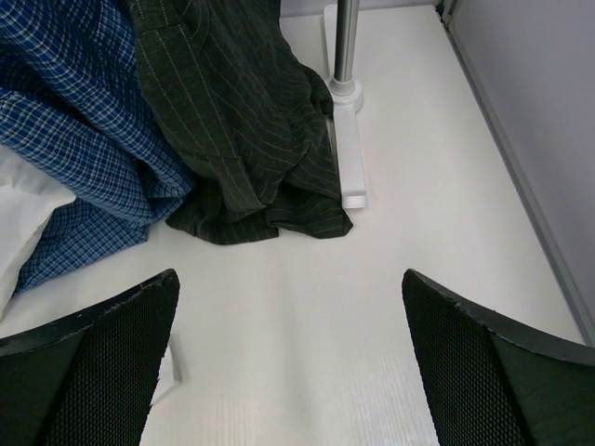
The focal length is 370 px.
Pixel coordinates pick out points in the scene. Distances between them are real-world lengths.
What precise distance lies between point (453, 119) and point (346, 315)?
31.6 centimetres

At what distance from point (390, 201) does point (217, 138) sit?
263 mm

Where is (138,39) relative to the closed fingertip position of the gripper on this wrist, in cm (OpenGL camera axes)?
(-7.6, 11.4, -3.3)

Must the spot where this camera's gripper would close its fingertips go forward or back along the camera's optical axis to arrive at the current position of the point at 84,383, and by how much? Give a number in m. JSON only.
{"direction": "back", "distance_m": 0.067}

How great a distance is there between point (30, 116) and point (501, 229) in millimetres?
455

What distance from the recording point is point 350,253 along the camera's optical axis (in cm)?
41.5

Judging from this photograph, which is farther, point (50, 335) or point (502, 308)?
point (502, 308)

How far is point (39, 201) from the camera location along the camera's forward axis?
322mm

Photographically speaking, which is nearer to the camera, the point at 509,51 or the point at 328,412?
the point at 328,412

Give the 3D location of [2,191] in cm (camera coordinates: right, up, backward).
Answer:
(-24.0, 2.8, -29.3)

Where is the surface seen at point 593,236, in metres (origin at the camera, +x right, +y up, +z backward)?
(0.320, -0.011, -0.388)

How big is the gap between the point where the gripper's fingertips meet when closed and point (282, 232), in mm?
280

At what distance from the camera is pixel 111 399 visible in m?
0.094

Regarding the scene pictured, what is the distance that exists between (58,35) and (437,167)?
0.411 meters

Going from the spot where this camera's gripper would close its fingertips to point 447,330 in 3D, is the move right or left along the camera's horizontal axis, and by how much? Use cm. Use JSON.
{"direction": "right", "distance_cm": 4.7}

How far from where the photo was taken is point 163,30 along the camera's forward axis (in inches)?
7.10

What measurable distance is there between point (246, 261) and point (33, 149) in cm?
23.6

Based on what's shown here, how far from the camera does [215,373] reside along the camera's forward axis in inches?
14.21

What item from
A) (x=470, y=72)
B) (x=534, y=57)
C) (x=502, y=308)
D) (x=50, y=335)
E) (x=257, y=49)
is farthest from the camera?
(x=470, y=72)

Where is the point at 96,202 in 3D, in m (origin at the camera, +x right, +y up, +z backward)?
(-0.163, 0.019, -0.293)

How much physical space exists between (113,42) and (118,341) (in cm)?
25.3

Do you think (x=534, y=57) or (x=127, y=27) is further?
(x=534, y=57)

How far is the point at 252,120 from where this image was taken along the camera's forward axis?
0.281 m

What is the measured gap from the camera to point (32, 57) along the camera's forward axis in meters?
0.201

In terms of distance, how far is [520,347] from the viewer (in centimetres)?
7.5

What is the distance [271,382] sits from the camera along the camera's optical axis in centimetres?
35.6

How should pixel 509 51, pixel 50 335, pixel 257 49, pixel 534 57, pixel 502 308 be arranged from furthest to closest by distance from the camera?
1. pixel 509 51
2. pixel 534 57
3. pixel 502 308
4. pixel 257 49
5. pixel 50 335
